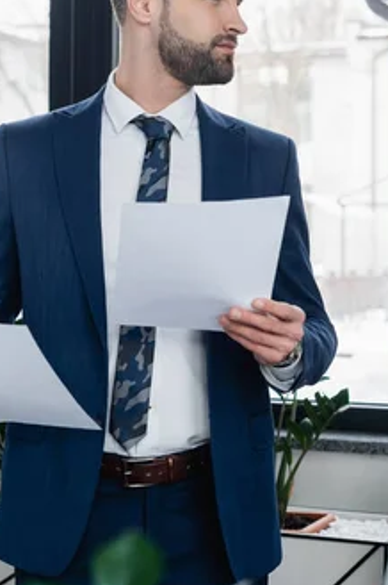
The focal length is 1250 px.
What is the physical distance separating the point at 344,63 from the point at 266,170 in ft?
3.09

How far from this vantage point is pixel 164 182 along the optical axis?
6.12 feet

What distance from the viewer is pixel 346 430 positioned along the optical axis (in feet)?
9.15

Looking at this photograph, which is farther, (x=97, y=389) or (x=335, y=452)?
(x=335, y=452)

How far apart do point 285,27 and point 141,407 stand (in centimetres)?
133

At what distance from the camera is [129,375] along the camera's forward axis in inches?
71.1

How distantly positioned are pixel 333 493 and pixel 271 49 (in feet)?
3.30

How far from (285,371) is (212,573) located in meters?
0.32

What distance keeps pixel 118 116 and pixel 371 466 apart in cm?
112

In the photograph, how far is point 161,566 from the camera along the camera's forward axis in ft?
1.00

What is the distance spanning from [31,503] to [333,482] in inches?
41.6

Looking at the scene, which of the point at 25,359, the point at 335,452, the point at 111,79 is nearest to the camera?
the point at 25,359

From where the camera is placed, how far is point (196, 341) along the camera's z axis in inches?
72.8

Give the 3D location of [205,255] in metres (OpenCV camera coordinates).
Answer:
(0.01, -0.05, 1.56)

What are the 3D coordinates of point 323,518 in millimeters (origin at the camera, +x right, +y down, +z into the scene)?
(262, 458, 2543)

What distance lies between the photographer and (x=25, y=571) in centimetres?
182

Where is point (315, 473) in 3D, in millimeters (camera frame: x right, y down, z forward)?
(266, 395, 2733)

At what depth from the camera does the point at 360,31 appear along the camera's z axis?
2.76m

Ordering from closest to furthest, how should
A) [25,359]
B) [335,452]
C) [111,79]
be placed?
1. [25,359]
2. [111,79]
3. [335,452]

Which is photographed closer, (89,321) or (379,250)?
(89,321)

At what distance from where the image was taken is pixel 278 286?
1.93 metres

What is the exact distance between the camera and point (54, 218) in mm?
1852

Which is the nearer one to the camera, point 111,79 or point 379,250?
point 111,79
